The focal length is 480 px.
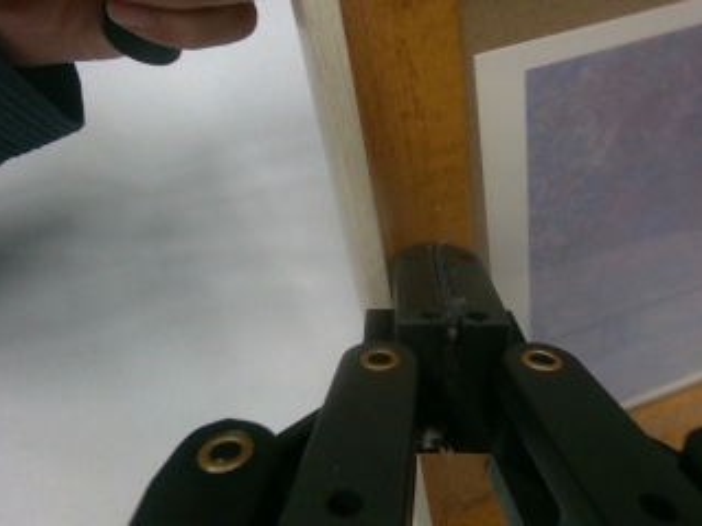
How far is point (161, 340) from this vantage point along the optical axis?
22.9 cm

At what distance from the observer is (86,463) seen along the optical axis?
0.20 m

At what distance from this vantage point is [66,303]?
0.806 feet

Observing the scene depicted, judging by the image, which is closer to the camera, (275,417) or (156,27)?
(156,27)

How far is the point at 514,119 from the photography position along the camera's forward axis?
0.10 metres

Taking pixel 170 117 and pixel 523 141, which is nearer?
pixel 523 141

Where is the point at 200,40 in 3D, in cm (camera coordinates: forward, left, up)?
(14.5, 4.5, 6.7)

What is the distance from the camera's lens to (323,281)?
0.24 metres

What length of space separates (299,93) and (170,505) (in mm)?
315

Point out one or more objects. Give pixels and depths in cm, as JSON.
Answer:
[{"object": "wooden side rail", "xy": [413, 132], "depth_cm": 9.5}]

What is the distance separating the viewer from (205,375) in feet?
0.71

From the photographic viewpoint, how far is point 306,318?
0.23 metres

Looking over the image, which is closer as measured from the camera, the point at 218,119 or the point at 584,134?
the point at 584,134

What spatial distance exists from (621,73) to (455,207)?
0.05 metres

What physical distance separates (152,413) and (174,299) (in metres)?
0.06

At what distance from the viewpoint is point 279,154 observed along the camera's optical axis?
0.30m

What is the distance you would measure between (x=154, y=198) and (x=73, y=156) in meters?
0.07

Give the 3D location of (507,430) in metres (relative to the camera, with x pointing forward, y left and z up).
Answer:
(0.073, -0.025, -0.026)
